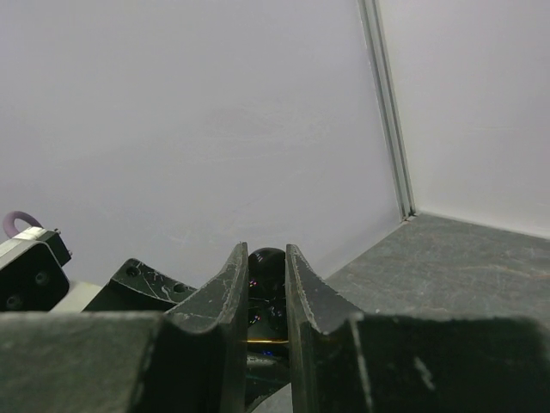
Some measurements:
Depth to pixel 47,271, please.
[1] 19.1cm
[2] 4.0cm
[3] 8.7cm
1

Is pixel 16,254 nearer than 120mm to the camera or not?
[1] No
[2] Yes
1

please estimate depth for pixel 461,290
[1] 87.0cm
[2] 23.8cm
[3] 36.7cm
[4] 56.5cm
4

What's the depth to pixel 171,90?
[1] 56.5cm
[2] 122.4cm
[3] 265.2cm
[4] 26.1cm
1

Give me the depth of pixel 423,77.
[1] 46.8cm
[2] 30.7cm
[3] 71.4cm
3

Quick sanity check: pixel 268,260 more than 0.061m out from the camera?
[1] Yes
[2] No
1

